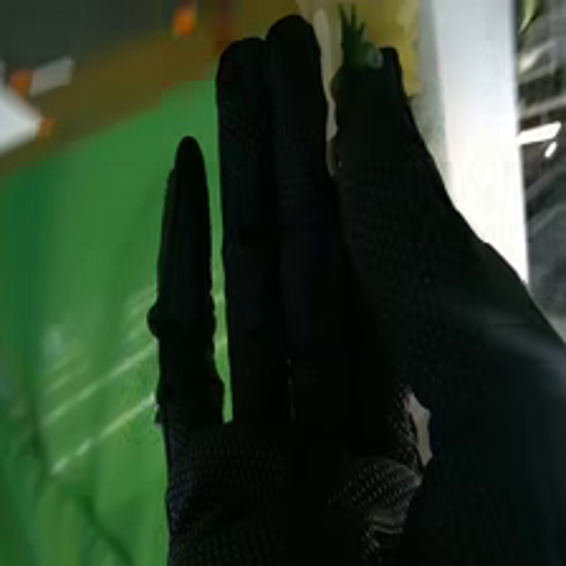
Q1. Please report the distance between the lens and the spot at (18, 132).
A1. 9.8 inches from the camera.

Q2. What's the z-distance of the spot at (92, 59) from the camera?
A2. Around 8.7 inches.

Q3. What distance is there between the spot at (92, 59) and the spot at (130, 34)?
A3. The distance is about 1.2 inches.

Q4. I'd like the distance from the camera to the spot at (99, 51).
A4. Roughly 8.6 inches from the viewpoint.

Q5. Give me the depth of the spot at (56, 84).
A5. 8.7 inches from the camera.

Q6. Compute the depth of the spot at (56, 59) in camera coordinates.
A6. Estimated at 7.8 inches.

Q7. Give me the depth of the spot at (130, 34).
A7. It's about 8.6 inches away.

